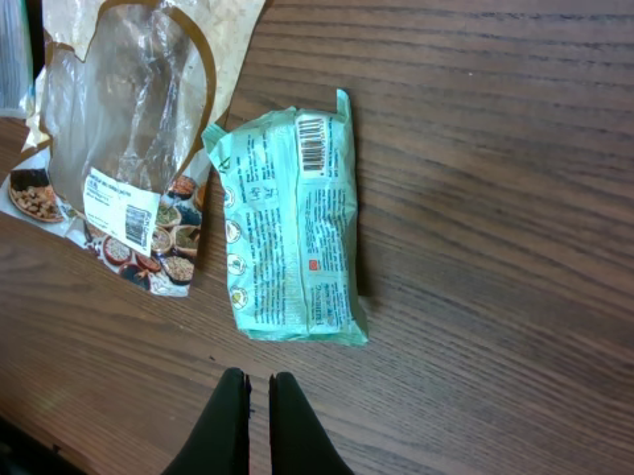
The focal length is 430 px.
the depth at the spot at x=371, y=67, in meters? 0.204 m
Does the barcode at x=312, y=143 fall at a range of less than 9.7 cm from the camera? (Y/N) N
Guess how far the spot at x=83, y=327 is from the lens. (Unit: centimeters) 32.4 cm
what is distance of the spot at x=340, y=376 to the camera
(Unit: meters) 0.257 m
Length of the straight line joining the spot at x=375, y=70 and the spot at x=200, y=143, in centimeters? 9.8 cm
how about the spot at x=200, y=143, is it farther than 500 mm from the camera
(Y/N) N
